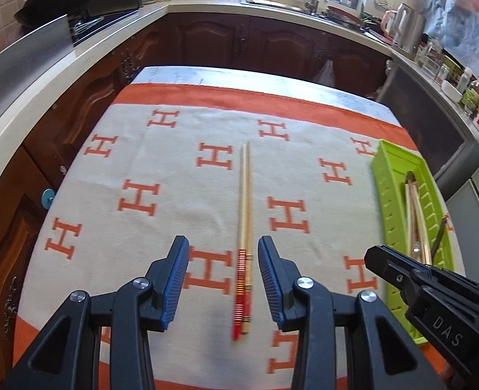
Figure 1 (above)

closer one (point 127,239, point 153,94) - Point 127,239.
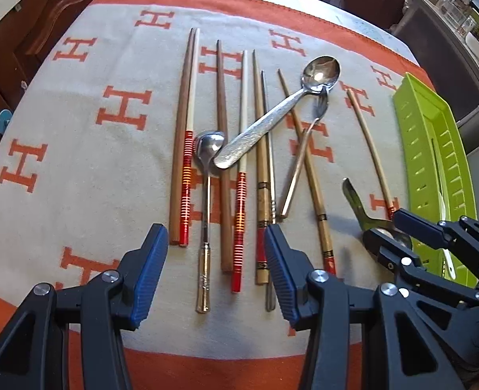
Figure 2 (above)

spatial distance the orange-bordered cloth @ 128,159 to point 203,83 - 4.0 inches.
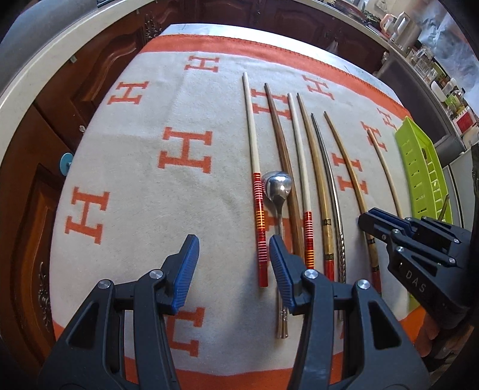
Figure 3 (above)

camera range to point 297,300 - 2.6 inches.
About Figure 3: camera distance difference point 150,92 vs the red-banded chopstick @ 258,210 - 1.4 inches.
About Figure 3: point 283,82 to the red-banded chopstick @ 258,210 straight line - 7.3 inches.
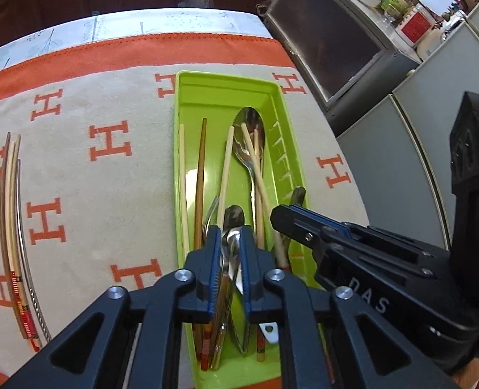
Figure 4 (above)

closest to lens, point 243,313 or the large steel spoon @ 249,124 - Point 243,313.
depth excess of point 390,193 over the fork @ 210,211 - 13.0 inches.
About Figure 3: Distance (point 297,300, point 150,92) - 9.0 inches.
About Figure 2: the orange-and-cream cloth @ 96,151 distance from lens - 6.6 inches.
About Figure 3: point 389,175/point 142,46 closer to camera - Point 389,175.
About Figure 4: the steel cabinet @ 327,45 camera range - 22.8 inches.
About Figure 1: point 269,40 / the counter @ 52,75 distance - 33.3 inches.
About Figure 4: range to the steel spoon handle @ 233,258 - 7.4 inches.
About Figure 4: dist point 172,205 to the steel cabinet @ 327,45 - 28.4 inches.
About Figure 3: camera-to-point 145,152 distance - 5.8 inches.
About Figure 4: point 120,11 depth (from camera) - 21.7 inches.
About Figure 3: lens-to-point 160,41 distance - 9.1 inches.
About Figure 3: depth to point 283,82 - 8.5 inches.
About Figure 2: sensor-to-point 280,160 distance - 8.1 inches.
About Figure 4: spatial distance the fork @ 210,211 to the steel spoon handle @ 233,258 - 1.9 inches.
